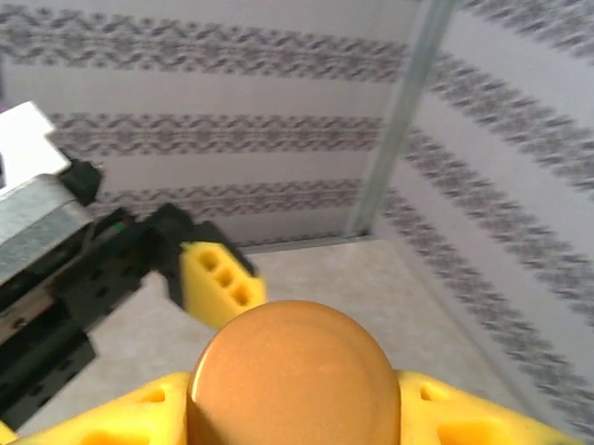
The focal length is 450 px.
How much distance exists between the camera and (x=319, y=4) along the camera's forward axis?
65.8 centimetres

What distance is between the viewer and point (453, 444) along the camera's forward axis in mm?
64

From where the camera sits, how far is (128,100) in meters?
0.628

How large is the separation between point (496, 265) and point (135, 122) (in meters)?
0.585

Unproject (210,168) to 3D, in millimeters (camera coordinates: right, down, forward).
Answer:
(-146, -90, 754)

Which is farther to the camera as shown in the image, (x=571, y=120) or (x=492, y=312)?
(x=492, y=312)

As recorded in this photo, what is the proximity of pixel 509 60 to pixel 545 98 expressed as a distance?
0.273 ft

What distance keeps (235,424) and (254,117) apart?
68.5 cm

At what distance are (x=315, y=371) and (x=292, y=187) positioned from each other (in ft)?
2.554

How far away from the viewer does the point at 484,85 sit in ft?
2.271

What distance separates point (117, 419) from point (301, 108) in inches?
28.38

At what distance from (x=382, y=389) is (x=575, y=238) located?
2.009 ft

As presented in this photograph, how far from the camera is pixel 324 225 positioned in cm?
95.8

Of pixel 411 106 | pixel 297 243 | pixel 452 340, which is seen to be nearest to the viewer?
pixel 452 340

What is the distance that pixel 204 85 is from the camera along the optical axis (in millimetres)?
661

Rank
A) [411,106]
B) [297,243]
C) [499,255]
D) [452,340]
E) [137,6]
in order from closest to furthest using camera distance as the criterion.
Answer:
[137,6]
[499,255]
[452,340]
[411,106]
[297,243]

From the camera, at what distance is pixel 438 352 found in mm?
715

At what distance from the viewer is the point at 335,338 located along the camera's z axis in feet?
0.286

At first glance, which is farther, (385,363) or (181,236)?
(181,236)

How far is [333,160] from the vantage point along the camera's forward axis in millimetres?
857

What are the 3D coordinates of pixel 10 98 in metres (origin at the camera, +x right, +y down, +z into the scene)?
(-0.366, -0.158, 0.563)

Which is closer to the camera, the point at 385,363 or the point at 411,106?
the point at 385,363

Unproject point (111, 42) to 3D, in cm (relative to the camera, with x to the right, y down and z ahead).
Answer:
(-23.9, -23.2, 57.4)
